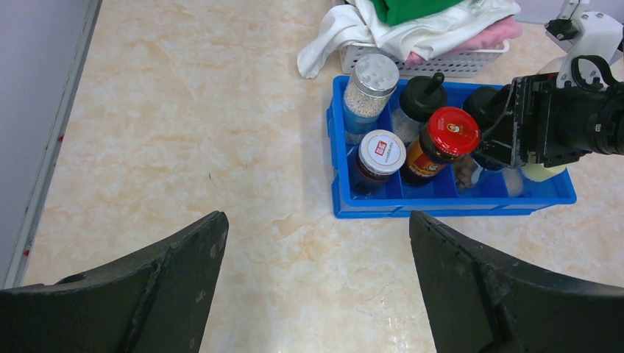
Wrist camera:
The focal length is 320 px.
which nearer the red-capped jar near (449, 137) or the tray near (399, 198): the red-capped jar
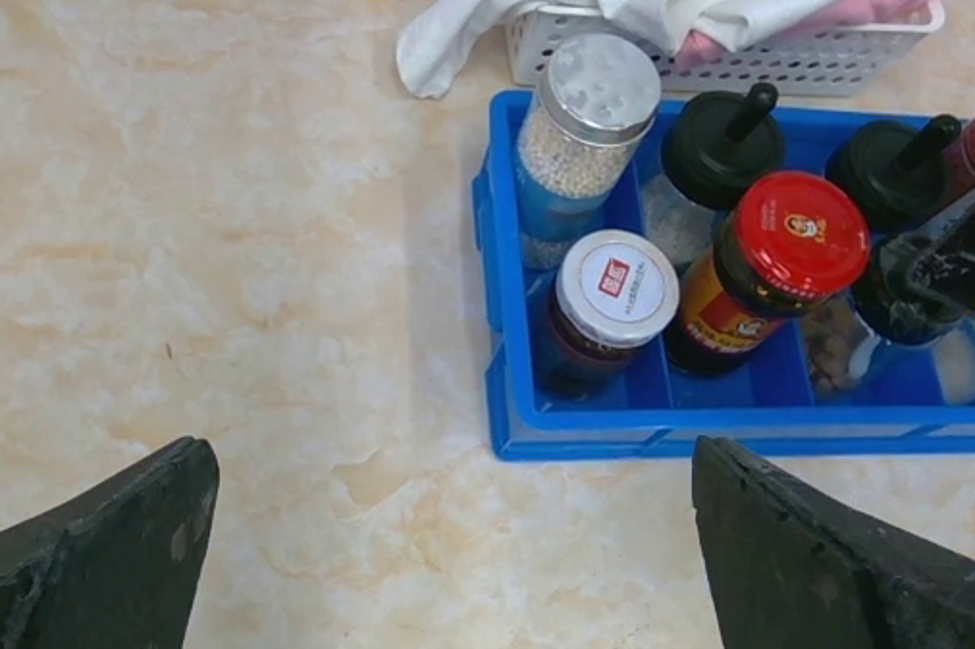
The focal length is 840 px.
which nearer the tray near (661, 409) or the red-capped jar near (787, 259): the red-capped jar
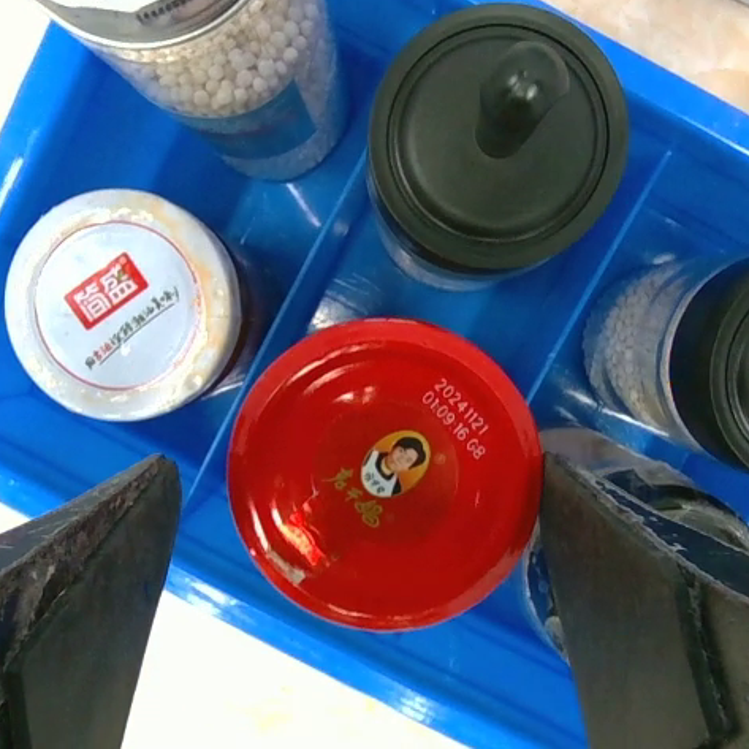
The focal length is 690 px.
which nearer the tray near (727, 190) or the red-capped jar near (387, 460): the red-capped jar
